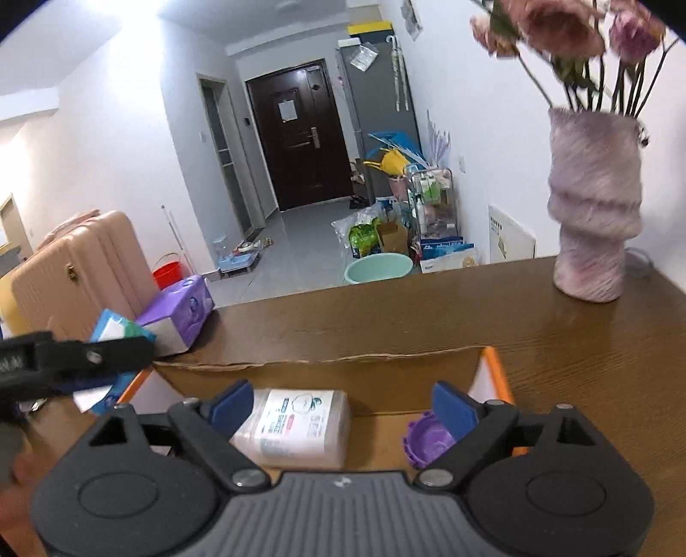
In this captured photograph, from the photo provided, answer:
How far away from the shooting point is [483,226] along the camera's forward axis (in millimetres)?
1355

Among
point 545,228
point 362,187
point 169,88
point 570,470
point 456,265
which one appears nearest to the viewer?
point 570,470

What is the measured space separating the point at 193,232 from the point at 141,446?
282.5 centimetres

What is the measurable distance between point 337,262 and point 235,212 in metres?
1.53

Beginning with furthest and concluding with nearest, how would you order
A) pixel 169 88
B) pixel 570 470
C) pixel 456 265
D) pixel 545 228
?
pixel 169 88 > pixel 456 265 > pixel 545 228 > pixel 570 470

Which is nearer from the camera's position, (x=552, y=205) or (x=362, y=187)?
(x=552, y=205)

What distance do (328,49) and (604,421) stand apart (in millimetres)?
4746

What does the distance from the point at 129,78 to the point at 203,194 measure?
1.40 m

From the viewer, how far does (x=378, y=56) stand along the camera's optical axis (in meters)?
2.05

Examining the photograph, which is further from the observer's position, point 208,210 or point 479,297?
point 208,210

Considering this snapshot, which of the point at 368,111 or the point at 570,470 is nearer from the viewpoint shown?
the point at 570,470

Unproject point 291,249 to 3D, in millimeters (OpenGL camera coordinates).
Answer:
(-520, 592, -3058)

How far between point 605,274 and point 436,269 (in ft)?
4.06

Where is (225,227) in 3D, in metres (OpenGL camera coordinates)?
(-1.200, 0.826, -2.987)

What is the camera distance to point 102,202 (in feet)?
7.45

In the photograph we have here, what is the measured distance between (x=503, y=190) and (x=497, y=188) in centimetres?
6.1

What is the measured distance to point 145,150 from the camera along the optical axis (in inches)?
81.48

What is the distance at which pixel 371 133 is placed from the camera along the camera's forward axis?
245.0 centimetres

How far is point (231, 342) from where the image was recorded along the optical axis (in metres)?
0.43

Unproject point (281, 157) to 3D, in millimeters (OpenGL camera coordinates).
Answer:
(-907, 2183, -4132)

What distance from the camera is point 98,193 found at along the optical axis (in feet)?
7.26

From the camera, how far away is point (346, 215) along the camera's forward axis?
11.872ft

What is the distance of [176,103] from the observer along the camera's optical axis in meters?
2.07
